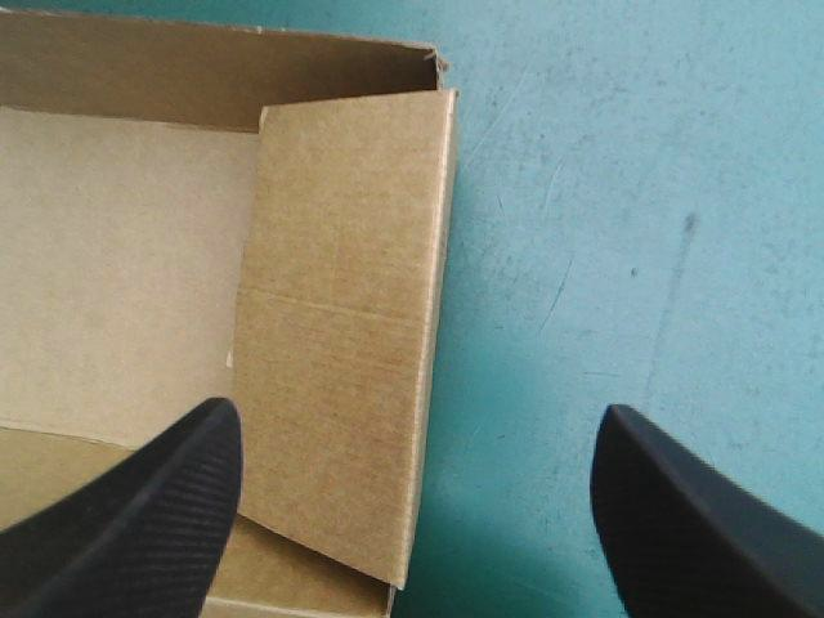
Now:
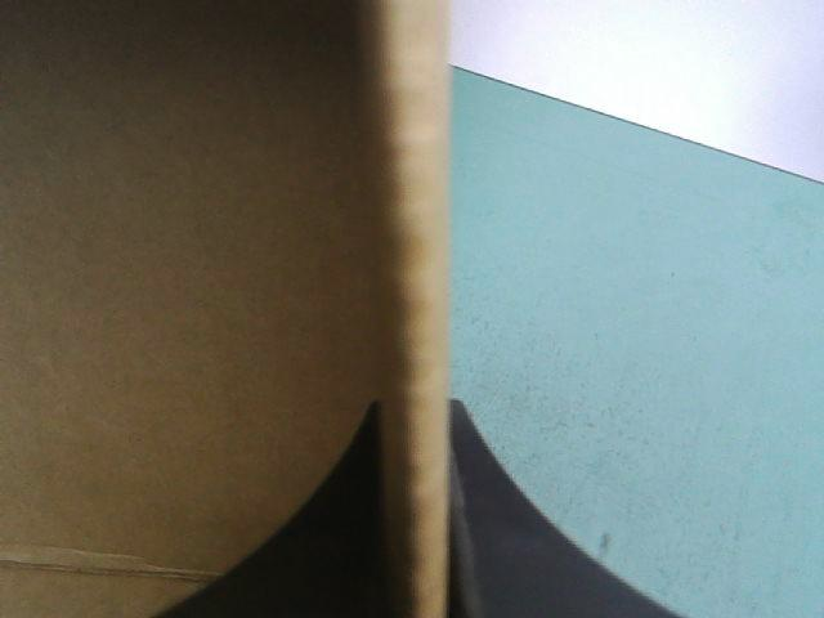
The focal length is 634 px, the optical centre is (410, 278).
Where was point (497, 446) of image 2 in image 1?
[534, 134]
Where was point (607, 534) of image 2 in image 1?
[692, 217]
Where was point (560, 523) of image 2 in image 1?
[628, 214]
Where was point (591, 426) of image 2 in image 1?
[663, 82]
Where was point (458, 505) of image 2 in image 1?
on the gripper
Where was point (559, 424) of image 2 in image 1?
[617, 88]
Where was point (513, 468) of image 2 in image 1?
[558, 158]
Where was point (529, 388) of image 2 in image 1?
[571, 47]
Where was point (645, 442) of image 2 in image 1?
[742, 87]
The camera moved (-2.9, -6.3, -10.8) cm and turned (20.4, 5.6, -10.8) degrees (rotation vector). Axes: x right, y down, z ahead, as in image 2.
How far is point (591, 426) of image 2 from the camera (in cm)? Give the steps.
In image 1: (663, 82)
Lens distortion: small
Corrected for the turn = (663, 82) rotated by (-20.4, -5.6, 10.8) degrees = (596, 357)
Parallax in y = 357 - 426 = -69 px
Pixels from centre = 357 - 278 = 79 px
Depth = (focal length × move down - pixels from centre × move ahead) / parallax = (634 × (-6.3) - 79 × (-10.8)) / (-69) = (-3994.2 - (-853.2)) / (-69) = -3141 / (-69) = 45.5 cm
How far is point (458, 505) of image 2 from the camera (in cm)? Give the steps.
In image 1: it moves with the camera, so can't triangulate
Depth ≈ 8.3 cm
